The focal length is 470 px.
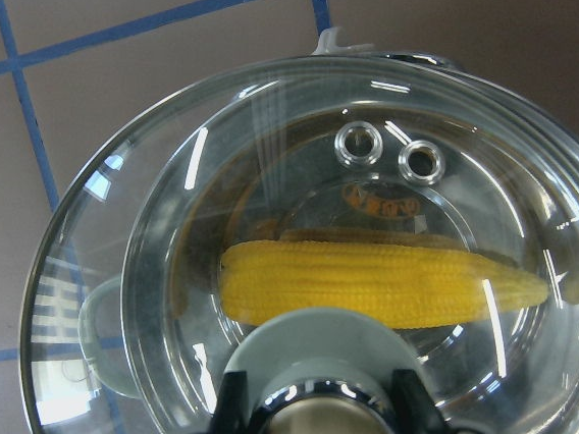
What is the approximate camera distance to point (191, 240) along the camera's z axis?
250mm

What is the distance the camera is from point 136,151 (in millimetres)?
203

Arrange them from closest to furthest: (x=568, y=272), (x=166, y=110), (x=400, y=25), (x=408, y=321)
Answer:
1. (x=166, y=110)
2. (x=568, y=272)
3. (x=408, y=321)
4. (x=400, y=25)

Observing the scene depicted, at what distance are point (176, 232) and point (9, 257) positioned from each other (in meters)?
0.25

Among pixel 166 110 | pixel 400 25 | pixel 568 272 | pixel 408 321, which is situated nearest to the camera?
pixel 166 110

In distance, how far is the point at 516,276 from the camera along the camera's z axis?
24.9 cm

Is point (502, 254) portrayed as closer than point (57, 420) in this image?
No

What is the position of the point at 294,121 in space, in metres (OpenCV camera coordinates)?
(0.002, -0.045, 0.223)

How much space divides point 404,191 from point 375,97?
7.0cm

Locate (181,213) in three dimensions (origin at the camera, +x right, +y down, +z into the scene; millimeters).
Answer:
(-54, -2, 237)

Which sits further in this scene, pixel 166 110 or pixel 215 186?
pixel 215 186

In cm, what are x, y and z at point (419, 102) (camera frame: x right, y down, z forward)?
(5.7, -5.0, 20.7)

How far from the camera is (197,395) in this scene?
25.3 cm

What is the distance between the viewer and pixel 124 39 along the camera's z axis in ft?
1.15

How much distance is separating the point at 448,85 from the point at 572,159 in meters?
0.06

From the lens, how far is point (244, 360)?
0.16 meters

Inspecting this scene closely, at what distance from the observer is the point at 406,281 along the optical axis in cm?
24.9

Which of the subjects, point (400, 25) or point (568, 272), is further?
point (400, 25)

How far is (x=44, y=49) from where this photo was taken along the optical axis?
14.30 inches

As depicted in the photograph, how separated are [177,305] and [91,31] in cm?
23.1

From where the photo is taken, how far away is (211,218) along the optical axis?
0.25m

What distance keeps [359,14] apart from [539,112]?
0.17m

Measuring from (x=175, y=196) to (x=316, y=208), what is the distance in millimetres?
86
